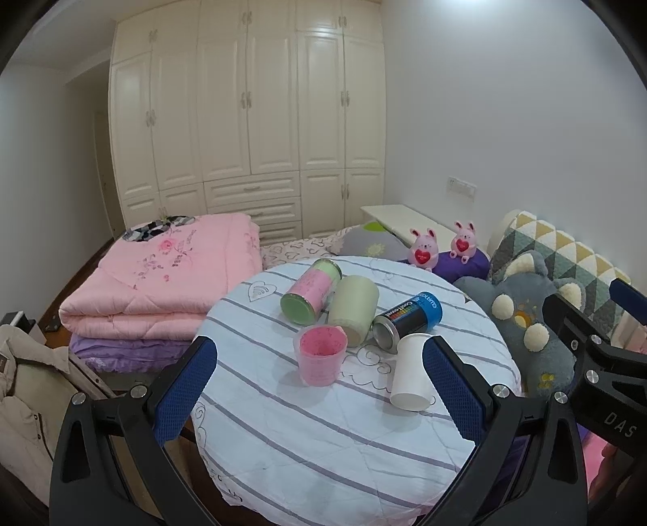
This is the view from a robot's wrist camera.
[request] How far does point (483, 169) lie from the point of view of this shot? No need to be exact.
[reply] Approx. 110 cm.
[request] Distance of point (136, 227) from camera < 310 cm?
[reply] Yes.
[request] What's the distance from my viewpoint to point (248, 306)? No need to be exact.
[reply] Approx. 47 cm.
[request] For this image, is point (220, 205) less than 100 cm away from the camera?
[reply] No.
